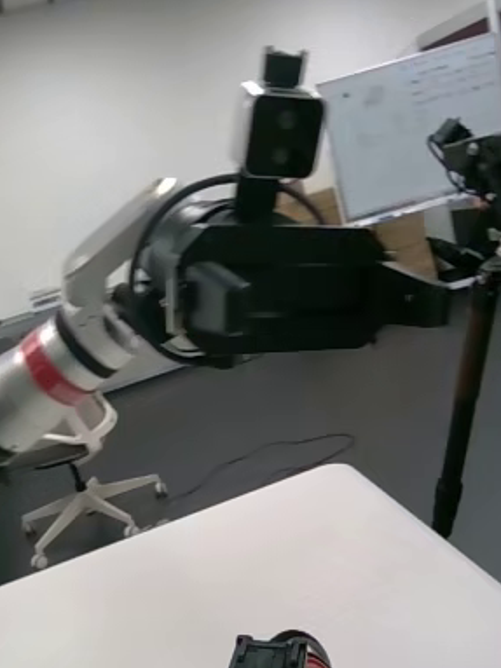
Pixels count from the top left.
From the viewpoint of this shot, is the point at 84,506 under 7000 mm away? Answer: yes
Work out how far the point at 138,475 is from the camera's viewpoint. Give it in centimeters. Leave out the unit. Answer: 341.5
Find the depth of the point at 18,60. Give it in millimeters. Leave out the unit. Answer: 4709
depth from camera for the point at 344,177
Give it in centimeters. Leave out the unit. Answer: 442.9
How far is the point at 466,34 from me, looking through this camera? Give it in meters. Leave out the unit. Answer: 4.878
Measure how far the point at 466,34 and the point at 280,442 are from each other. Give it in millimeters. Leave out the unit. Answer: 3265
